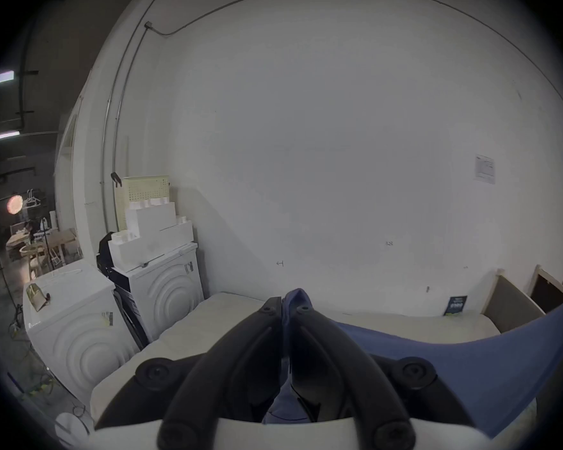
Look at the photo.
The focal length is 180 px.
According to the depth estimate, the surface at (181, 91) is 112 cm from the camera.
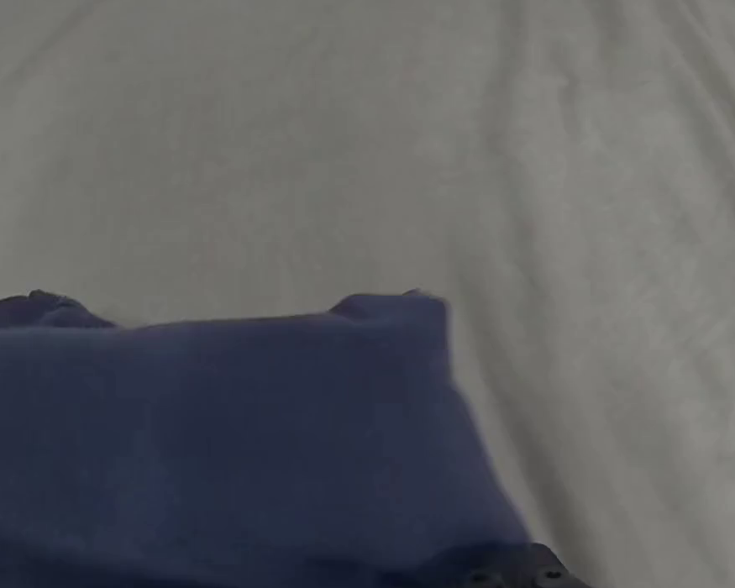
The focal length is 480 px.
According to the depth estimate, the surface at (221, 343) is 13 cm from the camera.
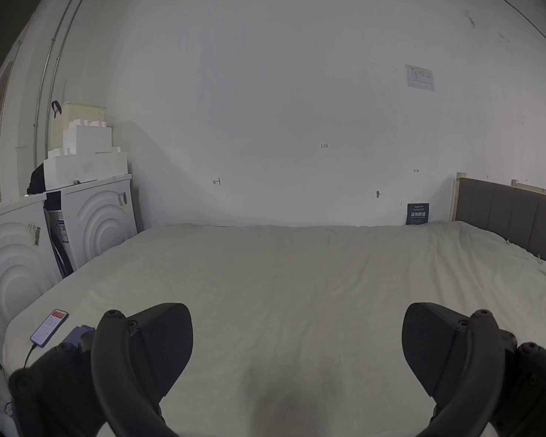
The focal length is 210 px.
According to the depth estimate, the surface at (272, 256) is 80 cm from the camera.
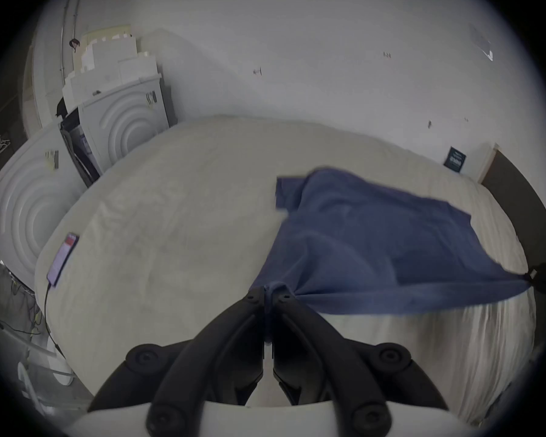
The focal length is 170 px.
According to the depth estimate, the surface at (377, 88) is 59 cm from the camera.
